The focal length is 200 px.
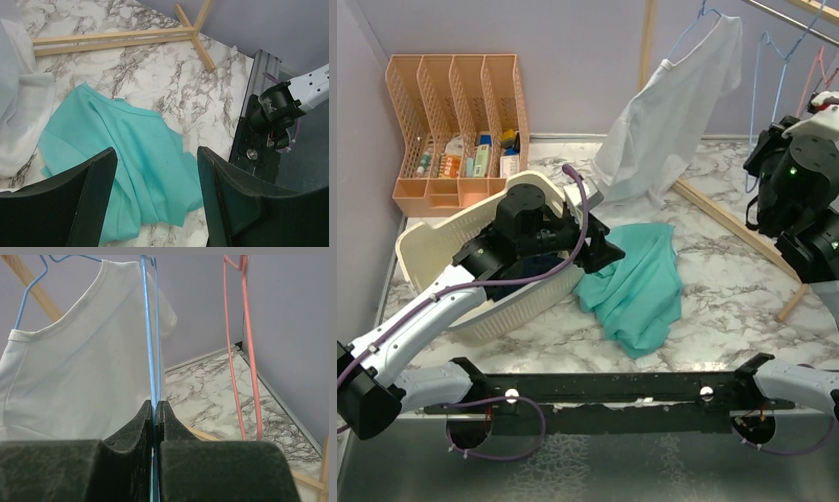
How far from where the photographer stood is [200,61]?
60.0 cm

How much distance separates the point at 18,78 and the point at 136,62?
271 millimetres

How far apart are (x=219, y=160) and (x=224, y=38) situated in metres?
0.688

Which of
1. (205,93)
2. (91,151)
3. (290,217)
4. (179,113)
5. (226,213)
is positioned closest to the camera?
(290,217)

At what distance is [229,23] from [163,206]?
0.596 meters

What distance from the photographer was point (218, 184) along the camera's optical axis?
94 millimetres

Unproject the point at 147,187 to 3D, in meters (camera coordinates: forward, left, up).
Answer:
(0.373, 0.034, -0.114)

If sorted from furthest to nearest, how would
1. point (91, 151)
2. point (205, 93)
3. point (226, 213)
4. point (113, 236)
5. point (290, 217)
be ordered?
1. point (205, 93)
2. point (91, 151)
3. point (113, 236)
4. point (226, 213)
5. point (290, 217)

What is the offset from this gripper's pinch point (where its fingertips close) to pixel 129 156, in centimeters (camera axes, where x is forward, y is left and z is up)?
(23.0, 6.2, -3.9)

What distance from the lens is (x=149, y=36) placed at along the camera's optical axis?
0.546 m

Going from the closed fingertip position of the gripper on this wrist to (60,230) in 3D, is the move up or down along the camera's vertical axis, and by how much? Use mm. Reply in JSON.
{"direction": "down", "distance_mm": 18}

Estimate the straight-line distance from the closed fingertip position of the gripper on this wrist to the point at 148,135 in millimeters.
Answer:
249

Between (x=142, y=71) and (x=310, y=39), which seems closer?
(x=142, y=71)

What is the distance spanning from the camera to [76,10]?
576mm

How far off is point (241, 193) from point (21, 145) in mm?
446

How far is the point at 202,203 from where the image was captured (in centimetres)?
37.8

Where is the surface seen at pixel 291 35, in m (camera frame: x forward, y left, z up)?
(0.607, -0.382, 0.275)

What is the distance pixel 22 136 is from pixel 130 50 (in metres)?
0.336

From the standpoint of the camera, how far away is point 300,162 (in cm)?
52.4

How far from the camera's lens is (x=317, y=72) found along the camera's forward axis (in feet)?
1.254

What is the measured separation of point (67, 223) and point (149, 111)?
0.355m

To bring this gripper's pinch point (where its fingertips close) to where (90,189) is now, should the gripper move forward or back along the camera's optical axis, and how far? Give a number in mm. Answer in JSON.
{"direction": "back", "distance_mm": 52}

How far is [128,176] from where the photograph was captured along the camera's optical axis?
0.355 m

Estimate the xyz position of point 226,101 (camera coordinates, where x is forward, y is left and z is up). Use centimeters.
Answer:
(55.7, -16.6, 6.8)

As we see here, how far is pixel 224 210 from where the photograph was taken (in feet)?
0.279

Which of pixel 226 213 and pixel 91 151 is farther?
pixel 91 151

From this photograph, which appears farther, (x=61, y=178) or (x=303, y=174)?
(x=303, y=174)
